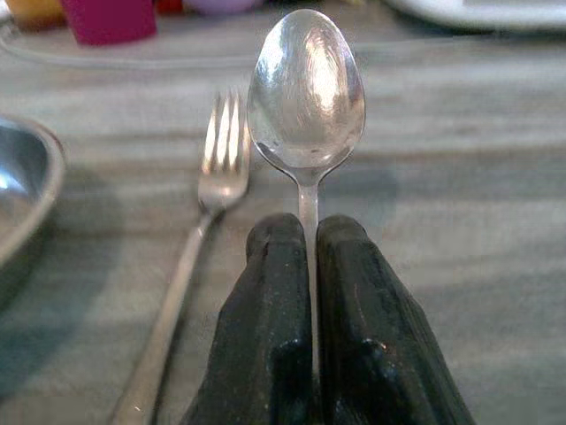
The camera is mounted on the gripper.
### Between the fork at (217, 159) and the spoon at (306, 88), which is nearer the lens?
Should be the spoon.

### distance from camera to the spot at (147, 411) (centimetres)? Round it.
The camera is 9 centimetres from the spot at (147, 411).

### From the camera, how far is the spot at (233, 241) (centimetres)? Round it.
Estimated at 14 centimetres.

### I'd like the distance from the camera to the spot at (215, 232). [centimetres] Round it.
14 centimetres or so.

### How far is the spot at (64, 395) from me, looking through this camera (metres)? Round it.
Around 0.10 metres.

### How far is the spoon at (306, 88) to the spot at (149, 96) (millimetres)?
About 156 millimetres apart.

